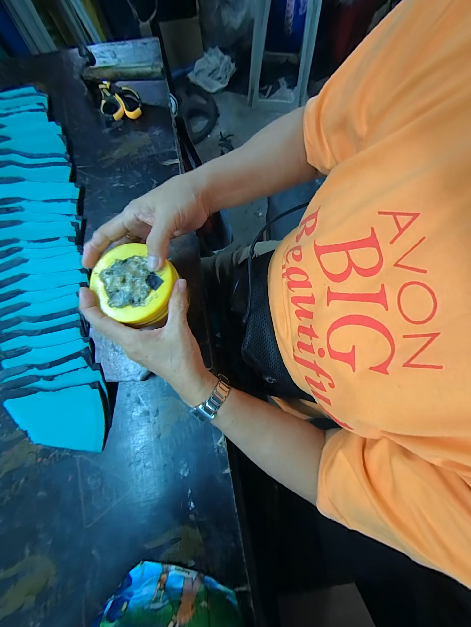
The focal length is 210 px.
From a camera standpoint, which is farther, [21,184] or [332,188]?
[21,184]

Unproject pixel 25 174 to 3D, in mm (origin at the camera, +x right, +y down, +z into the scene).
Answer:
(-379, -251, 388)

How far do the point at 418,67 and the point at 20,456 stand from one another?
59.5 centimetres

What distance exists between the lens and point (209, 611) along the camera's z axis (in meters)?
0.243

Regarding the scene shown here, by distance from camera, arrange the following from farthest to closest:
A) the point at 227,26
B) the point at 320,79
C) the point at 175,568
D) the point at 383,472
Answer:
the point at 320,79 → the point at 227,26 → the point at 175,568 → the point at 383,472

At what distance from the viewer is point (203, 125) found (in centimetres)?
126.1

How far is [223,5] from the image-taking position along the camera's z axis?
3.705 feet

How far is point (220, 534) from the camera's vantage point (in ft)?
0.921

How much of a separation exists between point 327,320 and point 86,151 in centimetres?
53.3

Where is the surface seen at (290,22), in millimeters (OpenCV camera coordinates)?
(291, -1542, 1138)

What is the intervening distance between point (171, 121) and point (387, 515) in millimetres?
668

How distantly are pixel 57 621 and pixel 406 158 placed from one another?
609mm

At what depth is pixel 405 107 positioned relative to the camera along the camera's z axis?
15.8cm

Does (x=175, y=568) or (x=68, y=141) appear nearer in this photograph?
(x=175, y=568)

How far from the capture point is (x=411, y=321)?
15.5 cm

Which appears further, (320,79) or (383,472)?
(320,79)

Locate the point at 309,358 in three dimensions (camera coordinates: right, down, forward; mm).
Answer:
(79, 48, 230)

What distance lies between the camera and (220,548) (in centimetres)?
27.6

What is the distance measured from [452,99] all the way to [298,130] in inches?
7.41

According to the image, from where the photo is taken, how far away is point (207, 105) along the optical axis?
50.39 inches

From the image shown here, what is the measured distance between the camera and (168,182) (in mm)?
229

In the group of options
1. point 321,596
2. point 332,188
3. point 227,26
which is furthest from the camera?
point 227,26

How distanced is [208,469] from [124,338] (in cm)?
21.9
